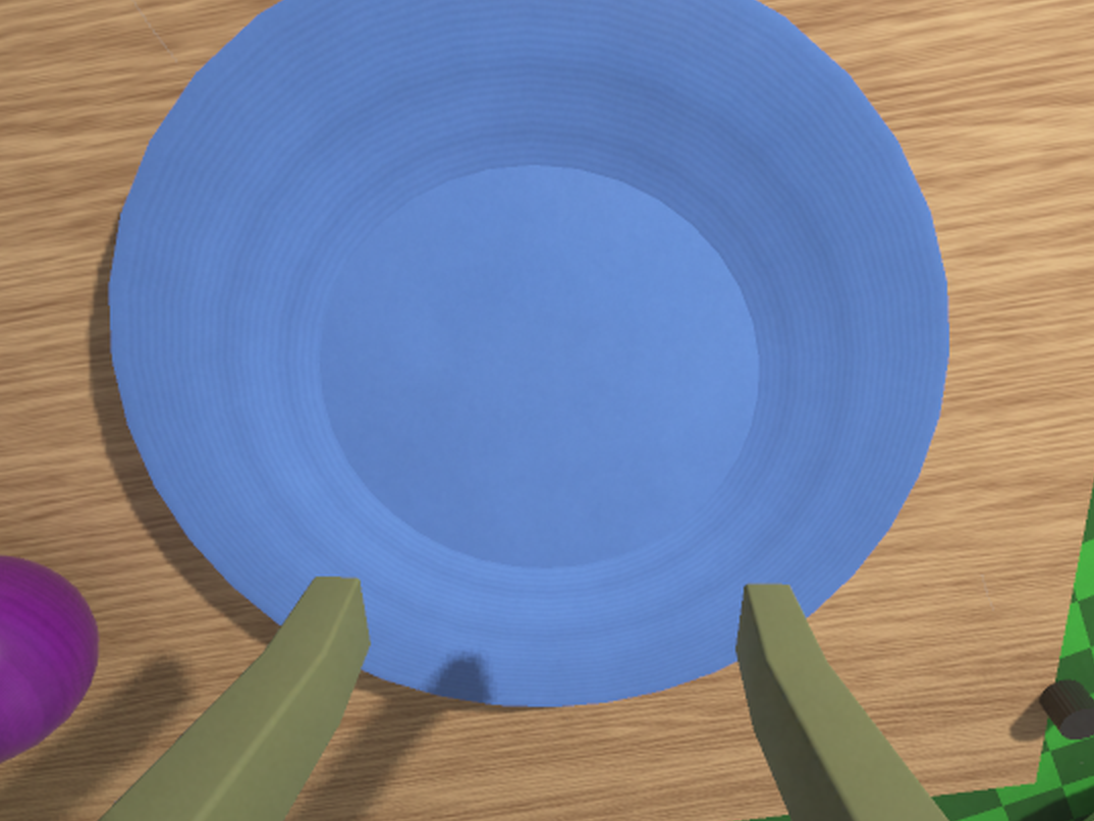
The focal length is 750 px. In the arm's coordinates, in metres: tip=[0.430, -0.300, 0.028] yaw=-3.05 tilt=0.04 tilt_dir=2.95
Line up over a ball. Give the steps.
Ball: at (13, 657)
Where the gripper would land: (559, 412)
Offset right in the image ≈ -0.160 m
Offset up in the image ≈ -0.059 m
Image right, in the arm's axes = (cos(yaw), sin(yaw)) = (cos(-3.05), sin(-3.05)) = (-0.996, -0.091)
Image up, in the arm's axes = (-sin(yaw), cos(yaw)) = (0.091, -0.996)
Move = offset right * image right + offset up * image up = -0.160 * (-0.996, -0.091) + (-0.059) * (0.091, -0.996) = (0.154, 0.073) m
New position = tip + move = (0.430, -0.300) + (0.154, 0.073) = (0.584, -0.227) m
Length of the move = sqrt(0.154^2 + 0.073^2) = 0.170 m
Lined up before moving (within 0.02 m)? 0.170 >= 0.02, so no
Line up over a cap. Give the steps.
Cap: at (1072, 709)
Where the gripper would land: (559, 412)
Offset right in the image ≈ 0.198 m
Offset up in the image ≈ -0.125 m
Image right, in the arm's axes = (cos(yaw), sin(yaw)) = (cos(-3.05), sin(-3.05)) = (-0.996, -0.091)
Image up, in the arm's axes = (-sin(yaw), cos(yaw)) = (0.091, -0.996)
Move = offset right * image right + offset up * image up = 0.198 * (-0.996, -0.091) + (-0.125) * (0.091, -0.996) = (-0.209, 0.106) m
New position = tip + move = (0.430, -0.300) + (-0.209, 0.106) = (0.221, -0.194) m
Length of the move = sqrt((-0.209)^2 + 0.106^2) = 0.234 m
Lined up before moving (within 0.02 m)? 0.234 >= 0.02, so no
